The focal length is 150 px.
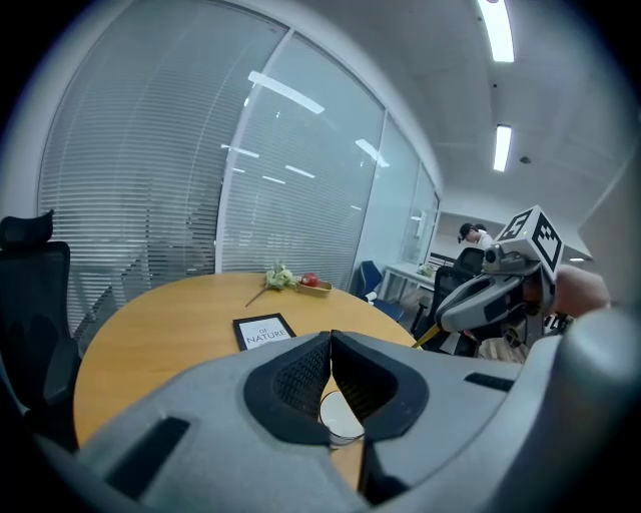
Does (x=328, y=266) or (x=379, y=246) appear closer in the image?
(x=328, y=266)

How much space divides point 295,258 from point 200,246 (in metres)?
0.55

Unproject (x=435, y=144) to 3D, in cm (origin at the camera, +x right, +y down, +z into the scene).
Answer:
(206.0, -208.4, 203.8)

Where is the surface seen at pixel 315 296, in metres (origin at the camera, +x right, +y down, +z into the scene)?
(-0.036, 0.179, 0.678)

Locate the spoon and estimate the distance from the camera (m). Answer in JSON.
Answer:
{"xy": [428, 335], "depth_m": 0.153}

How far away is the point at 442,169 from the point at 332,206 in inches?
130.26

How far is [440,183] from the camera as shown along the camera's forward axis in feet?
8.38

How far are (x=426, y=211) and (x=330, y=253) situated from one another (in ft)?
7.76

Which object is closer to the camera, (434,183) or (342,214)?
(342,214)

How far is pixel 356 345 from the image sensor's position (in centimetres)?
8.4

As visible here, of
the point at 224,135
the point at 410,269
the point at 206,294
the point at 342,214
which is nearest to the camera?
the point at 206,294

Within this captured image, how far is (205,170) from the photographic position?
0.53 m

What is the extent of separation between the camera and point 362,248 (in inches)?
54.35

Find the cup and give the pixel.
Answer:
(341, 420)

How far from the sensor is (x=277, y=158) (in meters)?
0.71

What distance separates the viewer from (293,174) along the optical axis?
793 millimetres

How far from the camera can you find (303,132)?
0.74 m

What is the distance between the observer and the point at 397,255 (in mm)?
1975

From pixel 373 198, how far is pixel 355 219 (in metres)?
0.30
